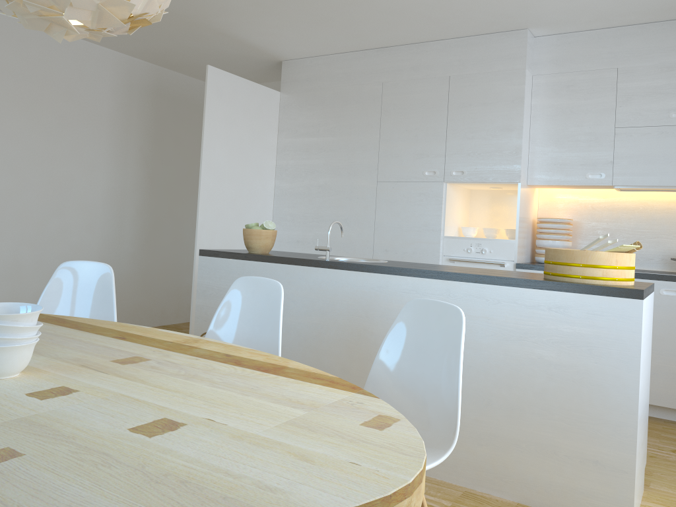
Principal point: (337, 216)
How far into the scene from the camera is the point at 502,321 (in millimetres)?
2558

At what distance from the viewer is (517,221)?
14.3 ft

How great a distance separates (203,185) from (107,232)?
1435 mm

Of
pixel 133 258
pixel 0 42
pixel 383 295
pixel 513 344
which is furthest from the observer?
pixel 133 258

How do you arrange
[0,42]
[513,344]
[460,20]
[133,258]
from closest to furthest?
1. [513,344]
2. [460,20]
3. [0,42]
4. [133,258]

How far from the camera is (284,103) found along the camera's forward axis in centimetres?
554

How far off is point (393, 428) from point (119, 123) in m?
5.19

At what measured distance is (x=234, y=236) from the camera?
5102 mm

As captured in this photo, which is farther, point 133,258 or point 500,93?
point 133,258

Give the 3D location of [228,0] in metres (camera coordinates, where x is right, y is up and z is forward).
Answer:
(-0.78, 1.54, 4.16)

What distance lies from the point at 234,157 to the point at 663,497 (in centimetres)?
383

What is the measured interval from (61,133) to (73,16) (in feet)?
13.4

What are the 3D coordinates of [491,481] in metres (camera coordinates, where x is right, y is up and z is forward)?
(0.67, -1.16, 2.55)

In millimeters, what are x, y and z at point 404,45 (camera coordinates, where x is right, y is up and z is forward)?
(556, 1438, 4900)

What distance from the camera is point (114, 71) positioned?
5.58 meters

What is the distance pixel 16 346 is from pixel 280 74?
5.10m

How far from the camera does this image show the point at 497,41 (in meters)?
4.48

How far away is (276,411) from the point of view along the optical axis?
121 centimetres

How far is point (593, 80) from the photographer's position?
4.29 m

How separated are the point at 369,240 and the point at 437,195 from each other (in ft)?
2.34

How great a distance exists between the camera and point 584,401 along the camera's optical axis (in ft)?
7.77

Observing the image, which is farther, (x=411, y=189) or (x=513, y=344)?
(x=411, y=189)

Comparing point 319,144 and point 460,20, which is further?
point 319,144
